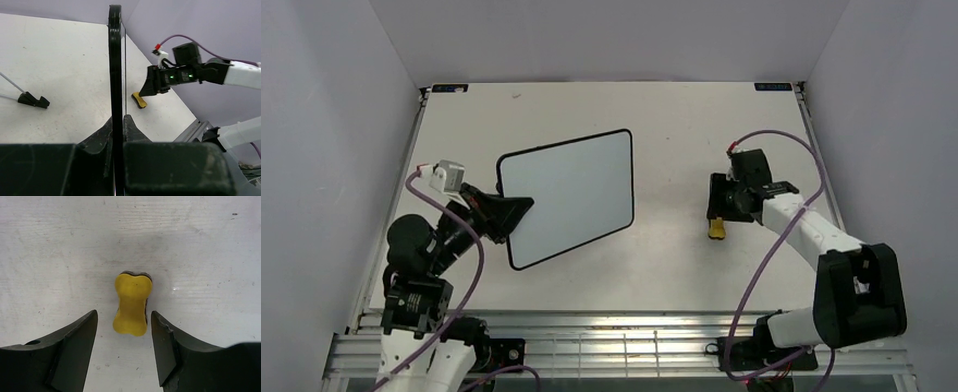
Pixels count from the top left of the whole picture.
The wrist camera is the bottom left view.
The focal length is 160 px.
Centering the tool tip on the small yellow bone-shaped eraser at (x=131, y=304) calls for a sideways translation of eight millimetres right.
In the gripper's forward direction, the gap from the tips to the small yellow bone-shaped eraser at (x=131, y=304) measures twenty-three millimetres.
